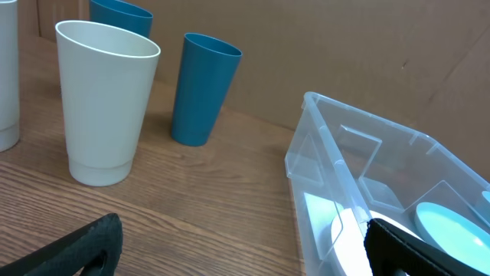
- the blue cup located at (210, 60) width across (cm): 7.4
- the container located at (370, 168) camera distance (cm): 51.2
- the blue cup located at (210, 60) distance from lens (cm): 34.0
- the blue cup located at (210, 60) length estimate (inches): 7.1
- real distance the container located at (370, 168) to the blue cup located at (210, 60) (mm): 389
